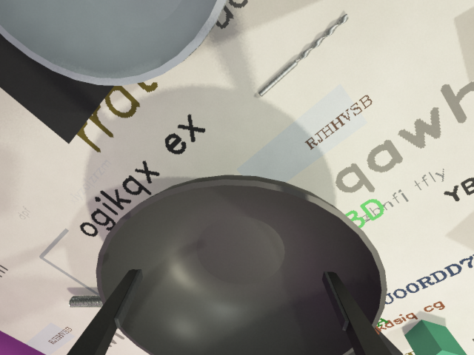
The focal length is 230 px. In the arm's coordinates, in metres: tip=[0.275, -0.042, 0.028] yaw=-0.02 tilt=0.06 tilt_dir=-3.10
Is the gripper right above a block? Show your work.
Block: pixel (432, 340)
Where the gripper would land: (239, 202)
Gap right in the image ≈ 0.168 m
Gap up in the image ≈ -0.122 m
Image right, in the arm's axes = (cos(yaw), sin(yaw)) = (cos(-0.02), sin(-0.02)) = (1.000, -0.020)
Image up, in the arm's axes = (-sin(yaw), cos(yaw)) = (0.020, 1.000)
Move = gap right * image right + gap up * image up = 0.168 * (1.000, -0.020) + (-0.122) * (0.020, 1.000) = (0.166, -0.125) m
Goal = tip + move = (0.275, -0.042) + (0.166, -0.125) = (0.441, -0.167) m
Distance to move = sqrt(0.166^2 + (-0.125)^2) = 0.208 m
Lined up (within 0.02 m)? 0.208 >= 0.02, so no
